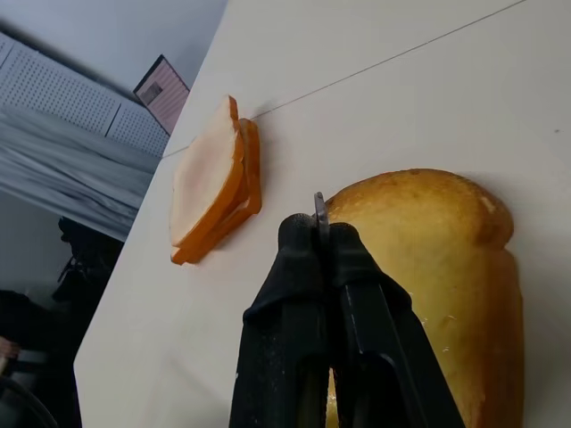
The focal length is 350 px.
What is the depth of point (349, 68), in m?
0.254
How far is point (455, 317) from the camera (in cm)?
10.9
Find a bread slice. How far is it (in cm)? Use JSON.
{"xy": [434, 231], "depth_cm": 12.8}
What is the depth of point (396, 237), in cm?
14.1
